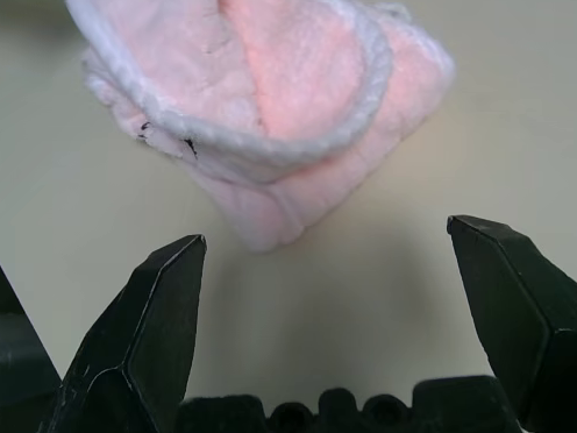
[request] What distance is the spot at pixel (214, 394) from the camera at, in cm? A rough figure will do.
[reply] Roughly 16 cm.
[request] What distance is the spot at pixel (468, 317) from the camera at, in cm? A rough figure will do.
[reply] Looks like 17 cm.
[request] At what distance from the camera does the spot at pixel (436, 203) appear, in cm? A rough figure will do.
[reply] The camera is 19 cm from the spot at pixel (436, 203).
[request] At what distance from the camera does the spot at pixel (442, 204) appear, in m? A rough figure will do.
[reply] 0.19 m.
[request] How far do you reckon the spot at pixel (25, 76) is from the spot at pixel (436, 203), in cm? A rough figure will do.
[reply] Close to 24 cm.
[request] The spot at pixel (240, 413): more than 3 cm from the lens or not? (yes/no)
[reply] yes
